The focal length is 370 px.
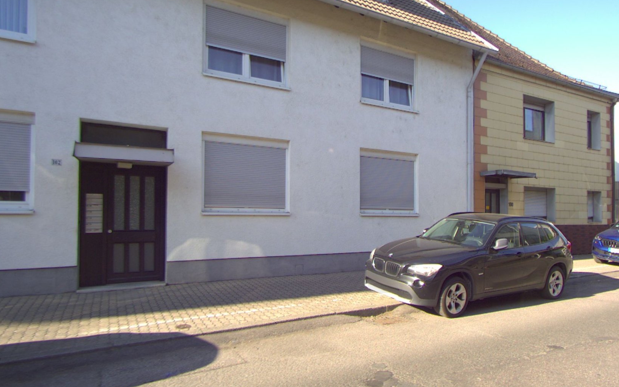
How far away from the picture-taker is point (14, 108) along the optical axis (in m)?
6.29

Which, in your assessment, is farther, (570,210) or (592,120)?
(592,120)

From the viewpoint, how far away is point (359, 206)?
949 centimetres

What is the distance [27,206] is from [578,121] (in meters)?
17.3

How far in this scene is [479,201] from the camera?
11390 mm

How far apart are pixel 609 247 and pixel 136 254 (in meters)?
12.6

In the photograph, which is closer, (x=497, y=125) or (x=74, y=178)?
(x=74, y=178)

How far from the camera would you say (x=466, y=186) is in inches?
437

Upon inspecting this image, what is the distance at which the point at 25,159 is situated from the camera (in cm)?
641

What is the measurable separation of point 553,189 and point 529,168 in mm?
1597

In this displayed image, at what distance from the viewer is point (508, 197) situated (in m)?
12.1

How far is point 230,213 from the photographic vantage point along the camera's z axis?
7979 mm

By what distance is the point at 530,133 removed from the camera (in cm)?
1418

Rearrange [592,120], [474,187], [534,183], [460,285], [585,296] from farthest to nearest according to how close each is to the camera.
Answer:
[592,120] > [534,183] > [474,187] > [585,296] > [460,285]

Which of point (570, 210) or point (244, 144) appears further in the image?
point (570, 210)

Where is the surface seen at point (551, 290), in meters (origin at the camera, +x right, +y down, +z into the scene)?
(4.68, 1.80, 7.07)

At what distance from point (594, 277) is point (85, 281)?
462 inches

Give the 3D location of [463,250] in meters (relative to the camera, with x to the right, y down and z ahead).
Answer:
(2.59, 0.92, 6.18)

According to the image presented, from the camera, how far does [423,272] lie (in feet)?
19.0

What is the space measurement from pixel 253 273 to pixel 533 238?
228 inches

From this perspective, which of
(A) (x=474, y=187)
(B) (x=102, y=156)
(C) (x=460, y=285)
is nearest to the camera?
(C) (x=460, y=285)

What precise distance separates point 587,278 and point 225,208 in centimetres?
916

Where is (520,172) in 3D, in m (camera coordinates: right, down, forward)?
(7.07, -0.66, 12.43)
